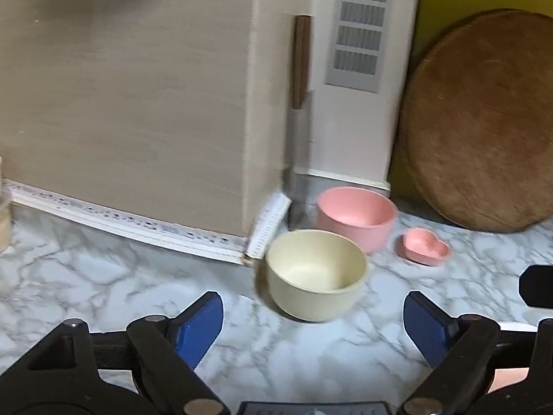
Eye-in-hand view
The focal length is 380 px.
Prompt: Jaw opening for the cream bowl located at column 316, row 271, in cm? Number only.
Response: 10.9

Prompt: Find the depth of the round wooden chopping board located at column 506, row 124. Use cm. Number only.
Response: 50.1

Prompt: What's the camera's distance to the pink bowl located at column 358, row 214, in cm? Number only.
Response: 56.8

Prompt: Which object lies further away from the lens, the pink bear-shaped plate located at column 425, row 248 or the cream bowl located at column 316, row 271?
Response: pink bear-shaped plate

